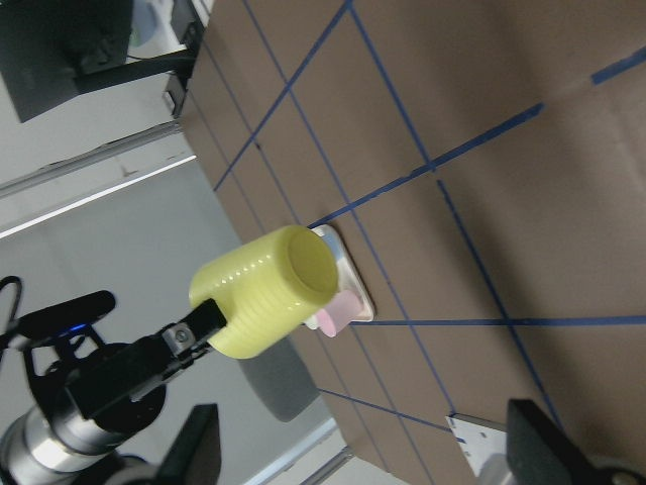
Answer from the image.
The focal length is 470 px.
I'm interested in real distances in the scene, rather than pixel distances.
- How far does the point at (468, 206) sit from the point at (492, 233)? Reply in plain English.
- The actual distance between the point at (492, 233) and the point at (468, 206) is close to 1.8 inches.
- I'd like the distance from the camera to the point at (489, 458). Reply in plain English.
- Looking through the camera, the point at (489, 458) is about 32.5 inches away.
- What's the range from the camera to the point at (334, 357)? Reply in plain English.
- The point at (334, 357) appears at a camera distance of 49.9 inches.
